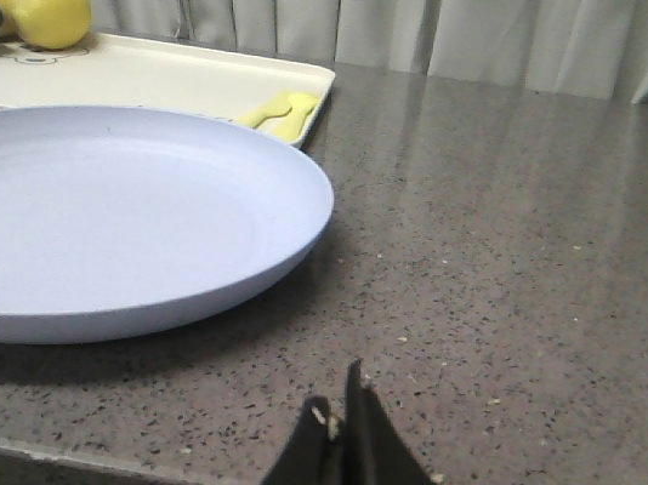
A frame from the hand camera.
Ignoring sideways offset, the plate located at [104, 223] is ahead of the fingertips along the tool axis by 7.7 in.
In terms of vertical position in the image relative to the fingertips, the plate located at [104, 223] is further up.
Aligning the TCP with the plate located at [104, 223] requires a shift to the left.
